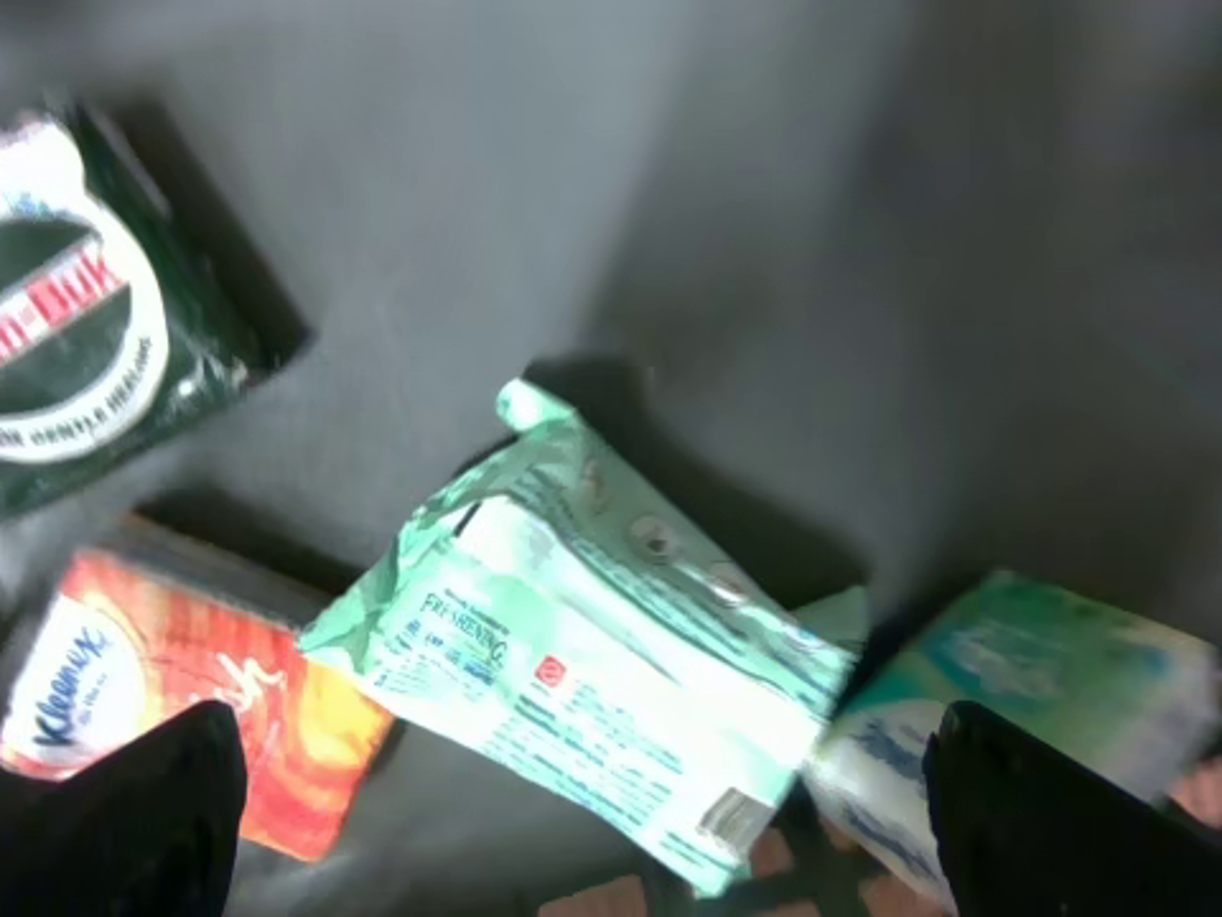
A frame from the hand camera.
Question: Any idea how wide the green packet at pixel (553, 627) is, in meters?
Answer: 0.064 m.

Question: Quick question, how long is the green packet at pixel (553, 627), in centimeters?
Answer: 9.8 cm.

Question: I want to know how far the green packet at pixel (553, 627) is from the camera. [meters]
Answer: 0.163 m.

